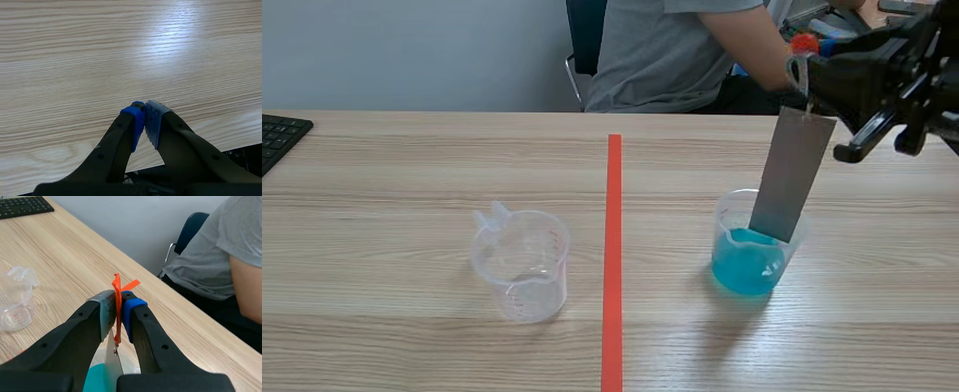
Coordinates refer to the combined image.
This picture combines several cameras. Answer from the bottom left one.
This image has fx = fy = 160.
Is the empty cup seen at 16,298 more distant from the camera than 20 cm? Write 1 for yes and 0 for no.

1

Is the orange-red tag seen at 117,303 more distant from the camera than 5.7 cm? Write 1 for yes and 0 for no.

1

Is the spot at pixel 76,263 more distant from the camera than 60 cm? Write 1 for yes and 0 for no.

0

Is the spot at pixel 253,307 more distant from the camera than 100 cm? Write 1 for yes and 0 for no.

0

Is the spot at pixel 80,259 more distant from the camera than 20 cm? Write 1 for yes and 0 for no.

1

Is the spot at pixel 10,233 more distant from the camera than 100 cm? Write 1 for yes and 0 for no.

0

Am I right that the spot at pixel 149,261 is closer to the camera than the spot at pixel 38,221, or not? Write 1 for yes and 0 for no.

0

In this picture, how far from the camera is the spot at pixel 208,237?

62.1 cm

